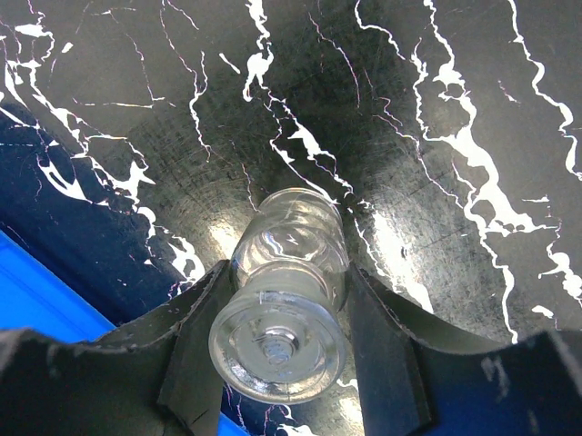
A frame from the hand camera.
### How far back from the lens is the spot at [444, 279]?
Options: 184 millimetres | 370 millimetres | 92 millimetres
184 millimetres

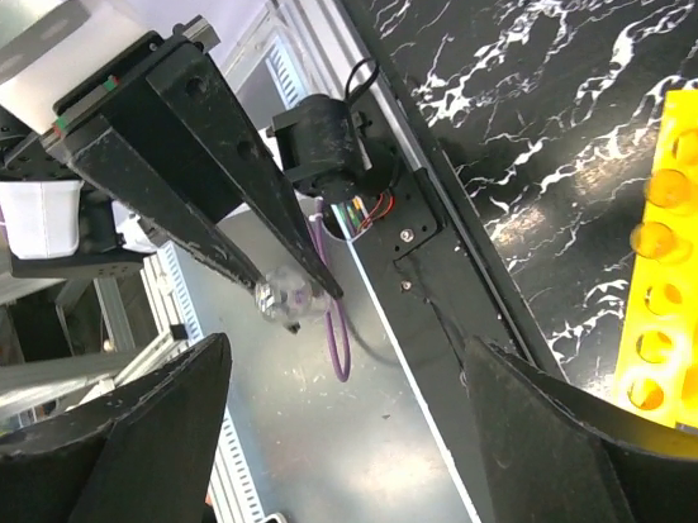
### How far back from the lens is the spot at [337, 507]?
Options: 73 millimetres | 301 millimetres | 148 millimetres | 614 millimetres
614 millimetres

